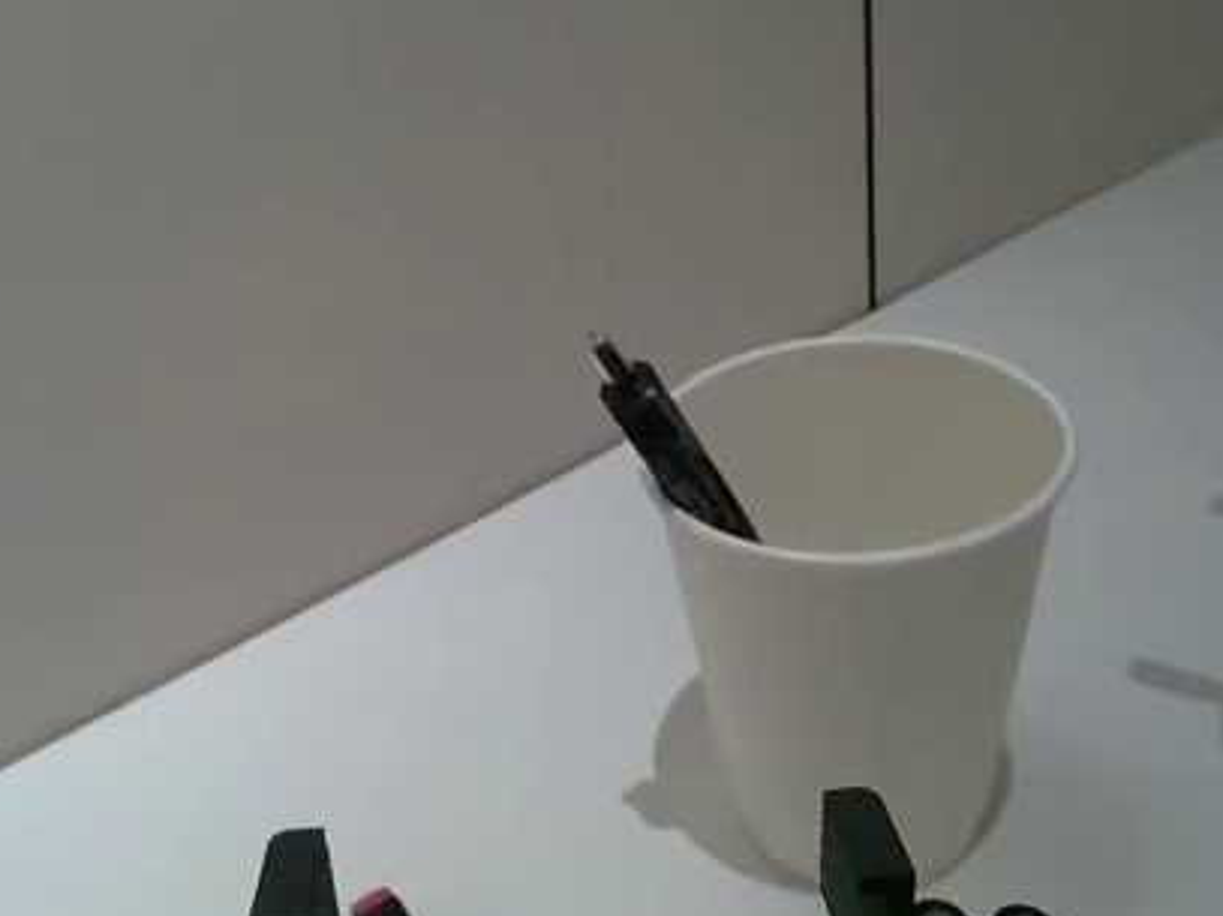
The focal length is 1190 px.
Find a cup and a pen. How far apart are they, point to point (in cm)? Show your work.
Cup: pixel (896, 467), depth ≈ 28.8 cm
Pen: pixel (635, 397), depth ≈ 22.5 cm
Offset in the image plane ≈ 7.0 cm
Depth offset = 28.8 - 22.5 = 6.3 cm
Distance = sqrt(offset in the image plane^2 + depth offset^2) = sqrt(7.0^2 + 6.3^2) = 9.4 cm
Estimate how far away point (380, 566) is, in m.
0.435
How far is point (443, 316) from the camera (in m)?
0.412
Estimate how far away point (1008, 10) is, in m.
0.521
